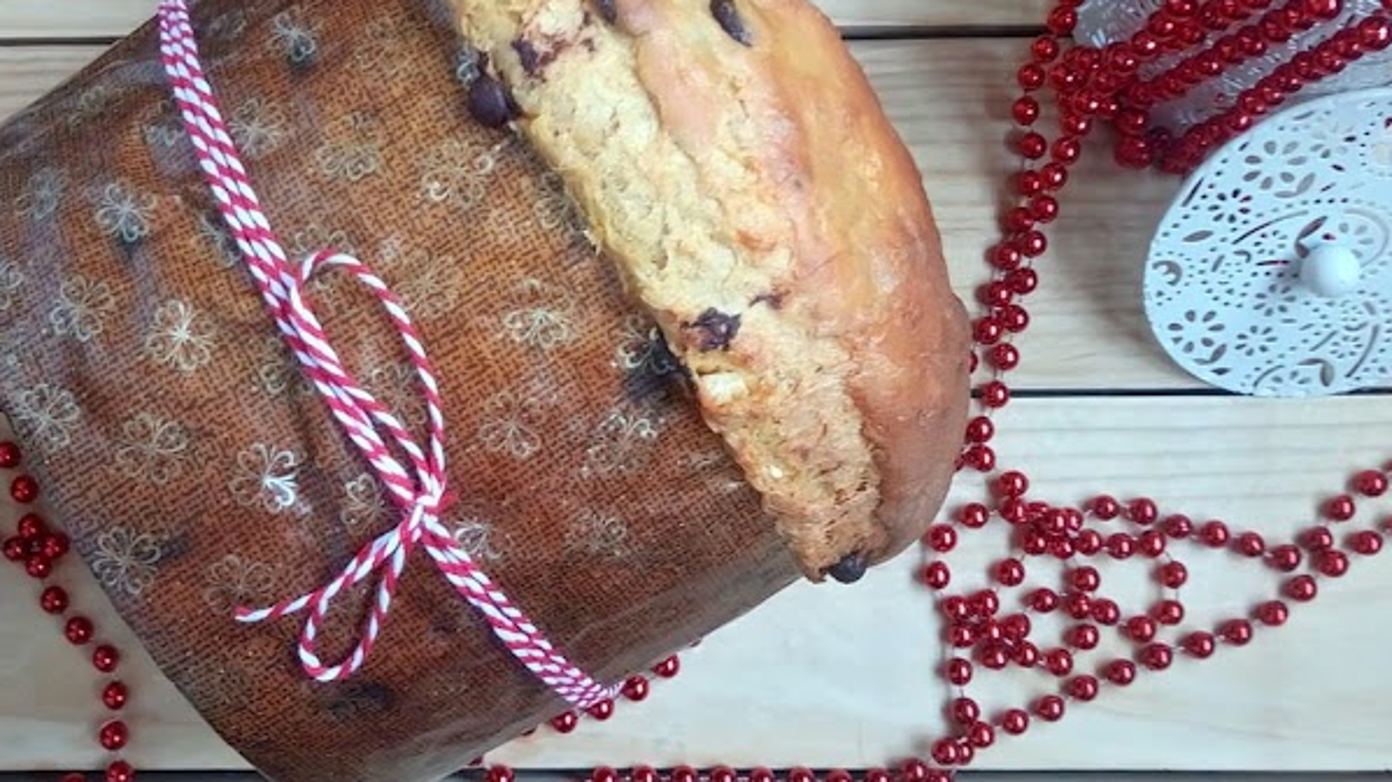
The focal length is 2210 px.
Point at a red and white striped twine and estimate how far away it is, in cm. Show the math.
Position in the image: (352, 406)
Endpoints: (164, 1), (576, 706)
Apparent size = sqrt((576 - 164)^2 + (706 - 1)^2) = 817 px
True size ≈ 13.3 cm
Depth = focal length * true size / apparent size = 2210 * 13.3 / 817 = 36.0 cm
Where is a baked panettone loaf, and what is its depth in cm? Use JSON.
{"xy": [522, 257], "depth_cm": 35.7}
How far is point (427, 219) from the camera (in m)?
0.359
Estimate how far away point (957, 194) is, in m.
0.482
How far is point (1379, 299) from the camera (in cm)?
45.7
